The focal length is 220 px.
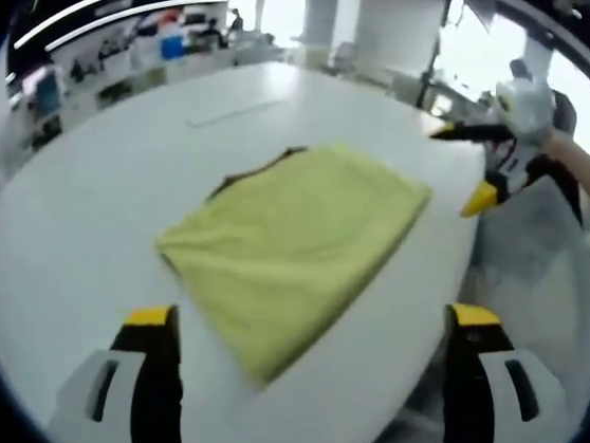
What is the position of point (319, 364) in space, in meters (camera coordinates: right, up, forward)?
(0.019, -0.123, 0.165)

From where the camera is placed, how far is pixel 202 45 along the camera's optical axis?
1.73 m

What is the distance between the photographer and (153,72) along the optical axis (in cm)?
175.7

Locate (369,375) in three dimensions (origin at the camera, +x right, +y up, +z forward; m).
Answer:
(0.063, -0.137, 0.156)

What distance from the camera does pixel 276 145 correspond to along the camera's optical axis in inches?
15.66

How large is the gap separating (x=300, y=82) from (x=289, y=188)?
64.5cm

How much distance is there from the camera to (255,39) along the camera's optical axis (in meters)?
1.80

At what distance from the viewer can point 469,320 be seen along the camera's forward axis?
69 mm

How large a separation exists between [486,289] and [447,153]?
384 mm

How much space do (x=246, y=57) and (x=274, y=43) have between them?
0.64 meters

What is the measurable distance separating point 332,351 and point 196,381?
12.5 centimetres

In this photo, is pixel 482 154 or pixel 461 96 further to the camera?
pixel 461 96

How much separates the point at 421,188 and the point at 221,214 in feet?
1.04

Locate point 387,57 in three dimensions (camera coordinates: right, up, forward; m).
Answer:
(1.732, 3.158, 3.215)

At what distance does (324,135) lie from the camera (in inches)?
17.29

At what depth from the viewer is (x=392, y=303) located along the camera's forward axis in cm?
20.5

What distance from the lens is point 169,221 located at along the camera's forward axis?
10.27 inches

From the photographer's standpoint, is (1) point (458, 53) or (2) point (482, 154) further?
(1) point (458, 53)

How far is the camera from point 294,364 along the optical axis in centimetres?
16.4

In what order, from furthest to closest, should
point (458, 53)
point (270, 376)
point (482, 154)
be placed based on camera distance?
point (458, 53), point (482, 154), point (270, 376)

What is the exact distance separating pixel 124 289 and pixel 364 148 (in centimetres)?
45.8

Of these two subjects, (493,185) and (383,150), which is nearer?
(493,185)

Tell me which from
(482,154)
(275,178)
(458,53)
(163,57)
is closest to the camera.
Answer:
(275,178)
